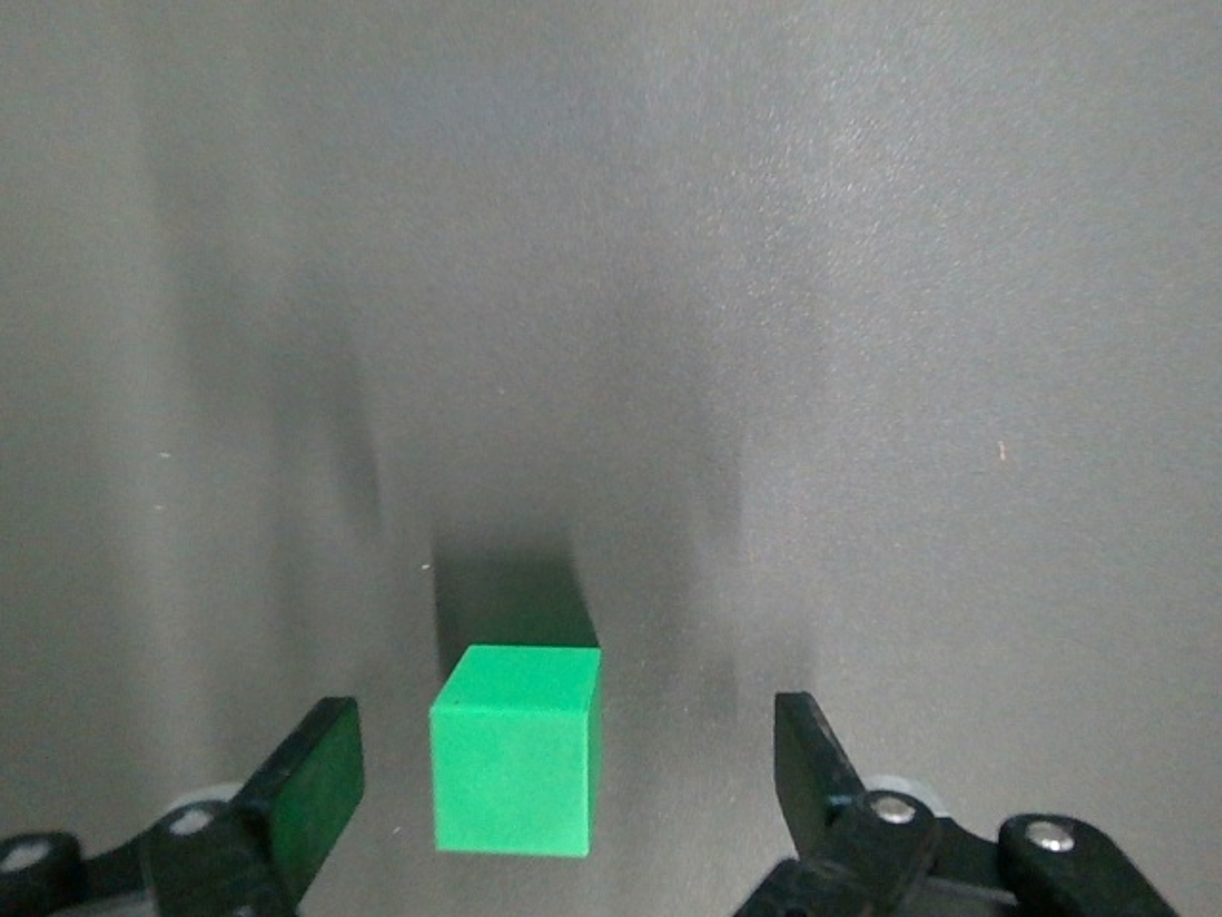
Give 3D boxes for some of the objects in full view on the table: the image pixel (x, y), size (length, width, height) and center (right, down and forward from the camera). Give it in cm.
1. green cube: [516, 730], [3.7, 3.6, 3.6], [-2.0, 6.7, 17.8] cm

